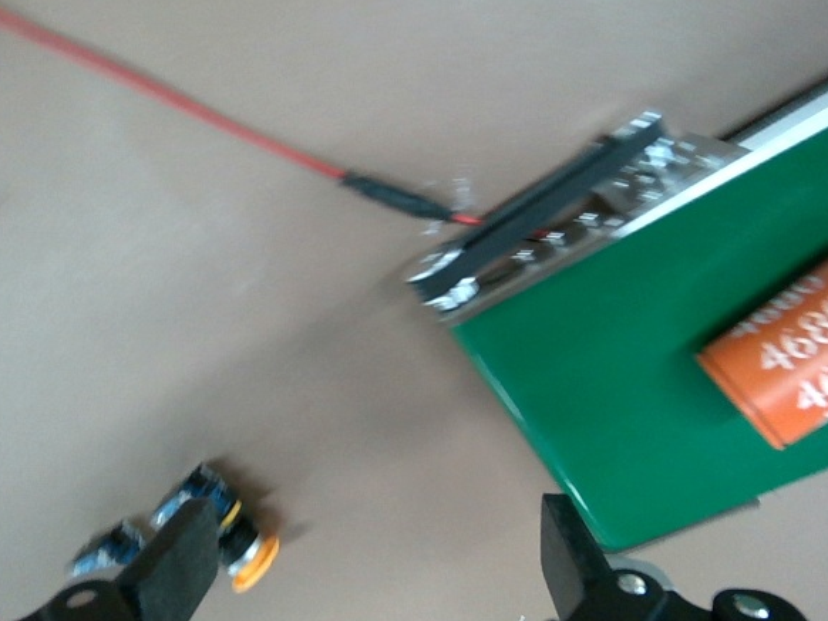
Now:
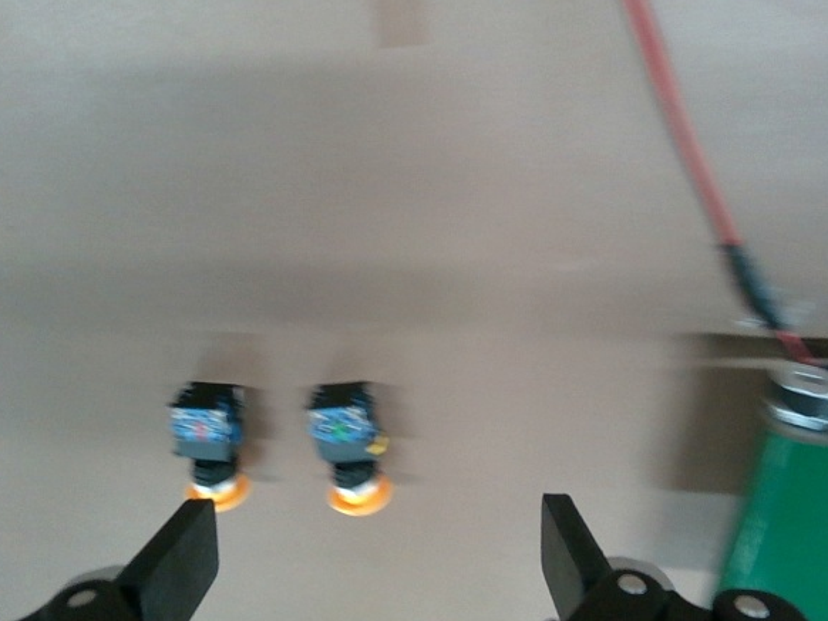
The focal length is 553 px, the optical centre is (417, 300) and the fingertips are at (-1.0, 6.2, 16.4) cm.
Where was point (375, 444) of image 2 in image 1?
[229, 513]
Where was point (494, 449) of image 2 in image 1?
[341, 465]
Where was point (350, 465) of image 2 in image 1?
[226, 541]
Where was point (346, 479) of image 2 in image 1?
[227, 556]
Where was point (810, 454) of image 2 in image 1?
[476, 328]
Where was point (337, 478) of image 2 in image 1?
[220, 559]
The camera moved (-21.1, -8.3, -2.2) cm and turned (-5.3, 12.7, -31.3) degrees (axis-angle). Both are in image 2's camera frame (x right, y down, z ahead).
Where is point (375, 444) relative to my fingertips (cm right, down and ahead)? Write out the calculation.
In image 1: (229, 513)
Lens distortion: small
Without the rotation = (229, 513) rotated by (5.3, -12.7, 31.3) degrees = (8, 306)
Parallax in x = 8 − 375 = -367 px
Pixels from centre = 8 − 417 = -409 px
Depth = (focal length × move right − pixels from centre × move ahead) / parallax = (553 × (-21.1) − (-409) × (-2.2)) / (-367) = (-11668.3 − 899.8) / (-367) = -12568.1 / (-367) = 34.2 cm
Right of the camera = (x − centre x) × depth / focal length = (375 − 417) × 34.2 / 553 = -2.6 cm
Down from the camera = (y − centre y) × depth / focal length = (444 − 300) × 34.2 / 553 = 8.9 cm
From the fingertips = (right, down, depth) − fingertips = (-2.6, 8.9, 34.2) − (-1.0, 6.2, 16.4) = (-1.6, 2.7, 17.8) cm
Between the fingers? no
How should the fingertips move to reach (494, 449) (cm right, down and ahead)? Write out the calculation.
In image 1: (341, 465)
Lens distortion: small
Without the rotation = (341, 465) rotated by (5.3, -12.7, 31.3) degrees = (152, 323)
Parallax in x = 152 − 494 = -342 px
Pixels from centre = 152 − 417 = -265 px
Depth = (focal length × move right − pixels from centre × move ahead) / parallax = (553 × (-21.1) − (-265) × (-2.2)) / (-342) = (-11668.3 − 583) / (-342) = -12251.3 / (-342) = 35.8 cm
Right of the camera = (x − centre x) × depth / focal length = (494 − 417) × 35.8 / 553 = 5.0 cm
Down from the camera = (y − centre y) × depth / focal length = (449 − 300) × 35.8 / 553 = 9.6 cm
From the fingertips = (right, down, depth) − fingertips = (5.0, 9.6, 35.8) − (-1.0, 6.2, 16.4) = (6.0, 3.4, 19.4) cm
Between the fingers? no
